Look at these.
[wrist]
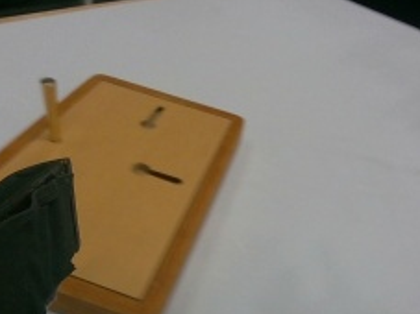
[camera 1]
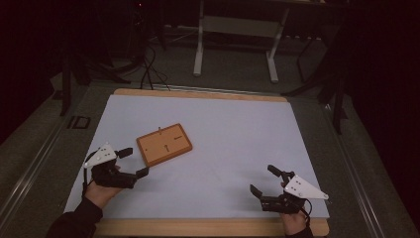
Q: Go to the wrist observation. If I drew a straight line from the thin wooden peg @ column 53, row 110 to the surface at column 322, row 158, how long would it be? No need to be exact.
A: About 193 mm.
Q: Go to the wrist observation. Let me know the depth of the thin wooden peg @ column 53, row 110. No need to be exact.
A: About 233 mm.
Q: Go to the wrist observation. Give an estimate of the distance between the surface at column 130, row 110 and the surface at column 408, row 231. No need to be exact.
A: About 203 mm.
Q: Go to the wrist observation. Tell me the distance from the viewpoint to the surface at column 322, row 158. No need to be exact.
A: About 306 mm.
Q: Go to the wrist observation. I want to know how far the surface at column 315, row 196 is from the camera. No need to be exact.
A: About 271 mm.
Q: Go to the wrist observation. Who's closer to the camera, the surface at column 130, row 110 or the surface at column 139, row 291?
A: The surface at column 139, row 291.
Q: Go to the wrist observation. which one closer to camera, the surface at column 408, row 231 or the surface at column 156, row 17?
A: The surface at column 408, row 231.
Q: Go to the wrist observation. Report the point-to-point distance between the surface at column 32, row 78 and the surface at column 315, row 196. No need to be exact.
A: About 244 mm.
